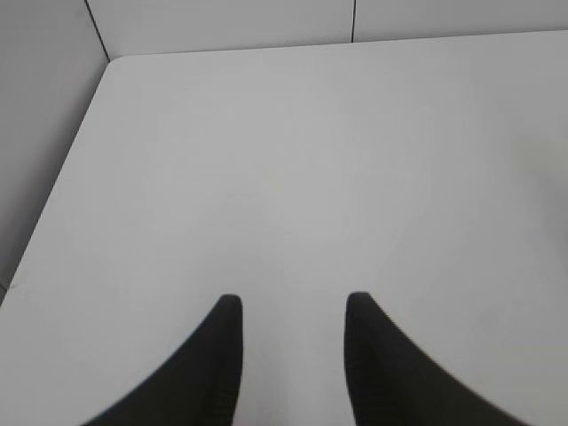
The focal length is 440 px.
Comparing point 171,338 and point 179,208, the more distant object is point 179,208.
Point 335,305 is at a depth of 39.4 cm.
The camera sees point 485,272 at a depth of 40.8 cm.
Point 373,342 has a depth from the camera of 9.1 cm.
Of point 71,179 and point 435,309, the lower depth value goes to point 435,309.
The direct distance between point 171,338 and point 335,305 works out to 14.6 cm.
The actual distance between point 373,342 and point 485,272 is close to 36.1 cm.
